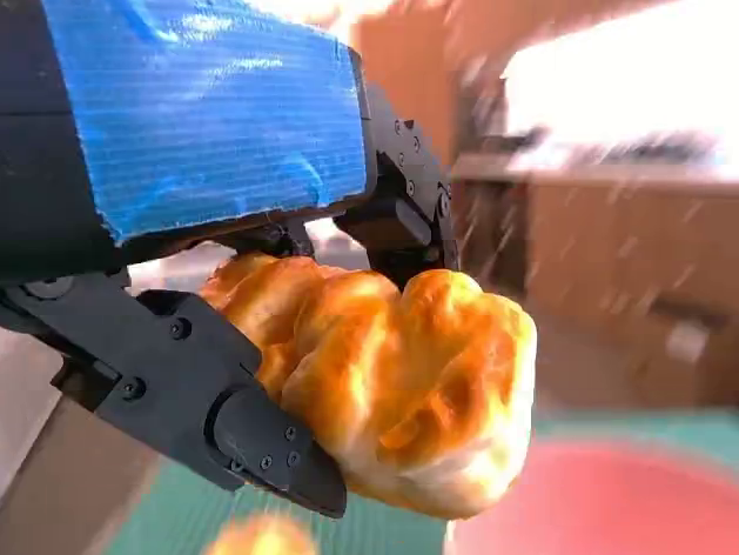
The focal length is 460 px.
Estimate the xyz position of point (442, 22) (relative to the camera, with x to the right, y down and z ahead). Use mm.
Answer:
(514, -1799, 3252)

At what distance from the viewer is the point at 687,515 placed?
0.276 meters

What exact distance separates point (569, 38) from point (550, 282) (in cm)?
129.8

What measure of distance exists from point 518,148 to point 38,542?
2.913 metres

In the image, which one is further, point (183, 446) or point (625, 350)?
point (625, 350)

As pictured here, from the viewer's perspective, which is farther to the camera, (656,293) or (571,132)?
(571,132)

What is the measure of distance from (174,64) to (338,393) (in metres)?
0.068

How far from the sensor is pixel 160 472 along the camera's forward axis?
0.409 metres

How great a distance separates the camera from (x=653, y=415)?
18.41 inches

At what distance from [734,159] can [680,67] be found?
0.509 m

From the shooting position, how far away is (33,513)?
48.85 inches

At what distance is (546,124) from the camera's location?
2696 millimetres

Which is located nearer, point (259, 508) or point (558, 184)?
point (259, 508)

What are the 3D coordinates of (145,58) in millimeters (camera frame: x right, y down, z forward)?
(-28, -27, 56)

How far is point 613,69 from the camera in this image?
2222mm

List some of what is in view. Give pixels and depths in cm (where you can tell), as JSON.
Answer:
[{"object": "bowl", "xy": [602, 500], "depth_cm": 29.7}, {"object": "bread roll", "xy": [402, 385]}]

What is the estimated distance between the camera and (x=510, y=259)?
9.089ft

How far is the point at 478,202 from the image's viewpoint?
3003mm
